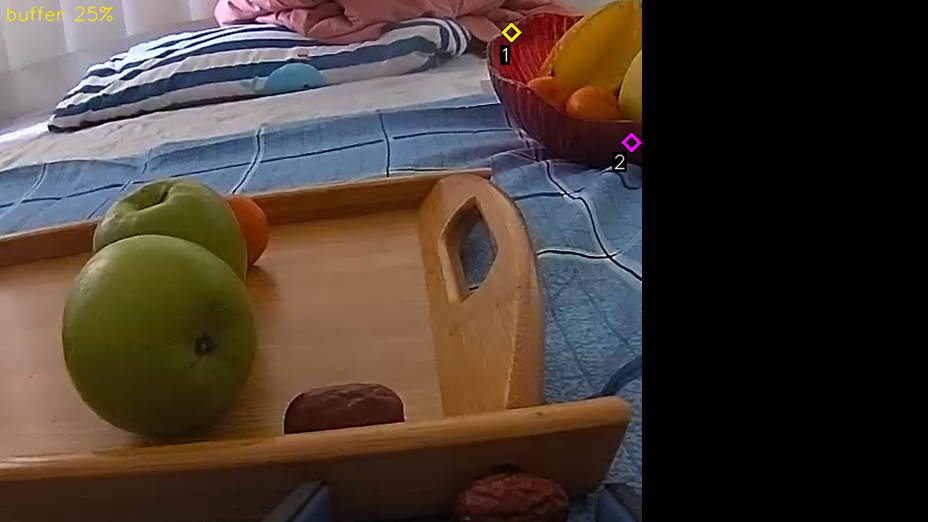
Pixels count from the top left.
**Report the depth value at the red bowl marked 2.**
0.438 m

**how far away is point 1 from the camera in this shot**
0.571 m

